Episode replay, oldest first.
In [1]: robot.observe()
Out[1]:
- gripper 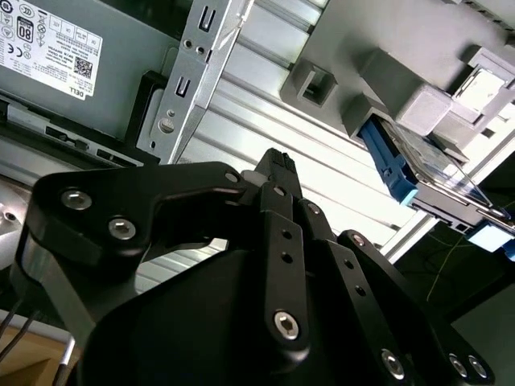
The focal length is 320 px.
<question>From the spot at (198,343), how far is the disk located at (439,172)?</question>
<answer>0.254 m</answer>
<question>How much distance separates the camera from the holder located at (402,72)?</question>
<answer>0.232 m</answer>
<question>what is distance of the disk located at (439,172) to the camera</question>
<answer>0.254 m</answer>
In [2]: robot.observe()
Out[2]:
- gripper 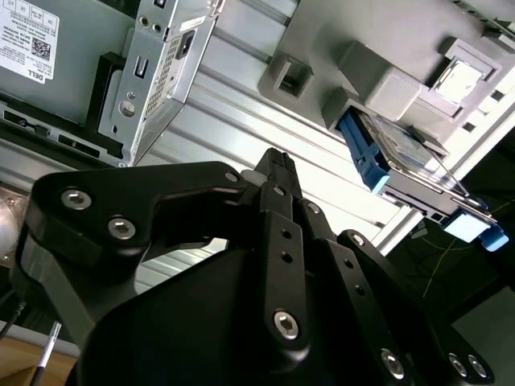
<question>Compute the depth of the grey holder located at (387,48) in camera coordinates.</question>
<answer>0.311 m</answer>
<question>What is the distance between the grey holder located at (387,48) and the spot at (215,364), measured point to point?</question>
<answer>0.335 m</answer>
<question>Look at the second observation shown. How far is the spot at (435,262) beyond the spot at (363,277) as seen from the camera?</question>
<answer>1.443 m</answer>
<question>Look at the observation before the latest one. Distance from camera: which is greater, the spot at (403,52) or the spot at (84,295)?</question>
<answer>the spot at (403,52)</answer>
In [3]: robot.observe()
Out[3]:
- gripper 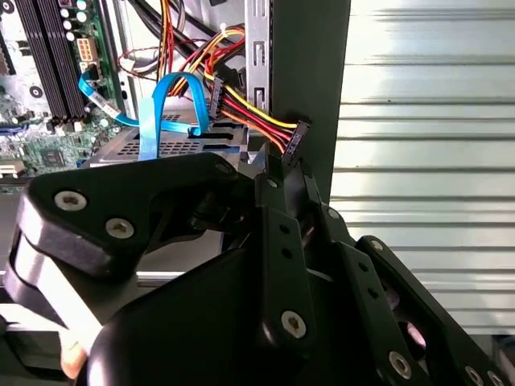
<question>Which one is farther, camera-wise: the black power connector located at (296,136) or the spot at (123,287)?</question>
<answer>the black power connector located at (296,136)</answer>
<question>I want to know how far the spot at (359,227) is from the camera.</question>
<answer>0.416 m</answer>
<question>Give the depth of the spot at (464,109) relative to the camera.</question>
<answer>0.336 m</answer>
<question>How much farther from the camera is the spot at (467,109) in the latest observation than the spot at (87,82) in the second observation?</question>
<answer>0.145 m</answer>
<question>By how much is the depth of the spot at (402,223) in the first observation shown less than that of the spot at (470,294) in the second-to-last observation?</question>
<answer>1.209 m</answer>
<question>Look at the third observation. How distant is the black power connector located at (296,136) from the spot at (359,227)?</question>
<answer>0.293 m</answer>
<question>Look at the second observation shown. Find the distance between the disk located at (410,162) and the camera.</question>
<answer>0.246 m</answer>
